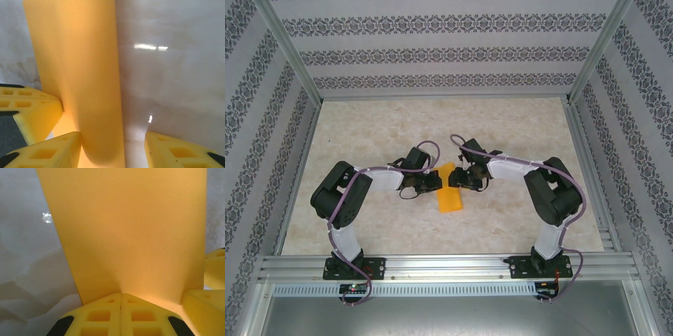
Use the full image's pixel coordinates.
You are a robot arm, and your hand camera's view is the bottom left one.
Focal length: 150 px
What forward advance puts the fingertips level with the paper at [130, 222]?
1.2 centimetres
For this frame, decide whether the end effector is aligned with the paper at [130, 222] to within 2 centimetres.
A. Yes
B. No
B
